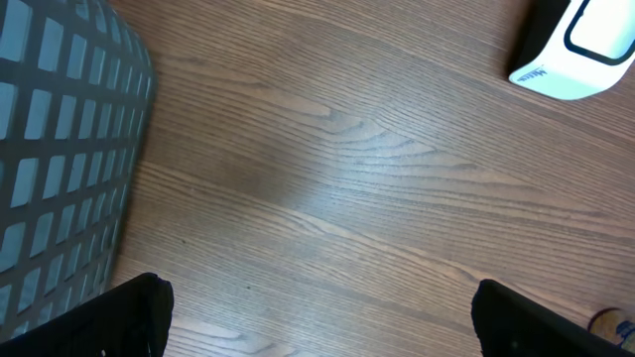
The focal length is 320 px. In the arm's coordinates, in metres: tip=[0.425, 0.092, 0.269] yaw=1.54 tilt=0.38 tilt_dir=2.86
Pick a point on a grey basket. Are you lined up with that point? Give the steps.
Grey basket: pixel (77, 74)
Spot straight below the gripper: (294, 187)
Gap right in the picture ≈ -0.131 m
Gap up in the picture ≈ 0.085 m
Picture right, in the arm's axes = (cos(yaw), sin(yaw)) = (cos(1.54), sin(1.54)) = (0.031, 1.000)
Picture up, in the arm's axes = (-sin(yaw), cos(yaw)) = (-1.000, 0.031)
Move = gap right · picture right + gap up · picture up = -0.131 · (0.031, 1.000) + 0.085 · (-1.000, 0.031) = (-0.089, -0.128) m
Goal = tip + move = (0.425, 0.092) + (-0.089, -0.128) = (0.336, -0.036) m
Length of the move = √((-0.089)² + (-0.128)²) = 0.156 m
Lined up (within 0.02 m)? 0.156 ≥ 0.02, so no
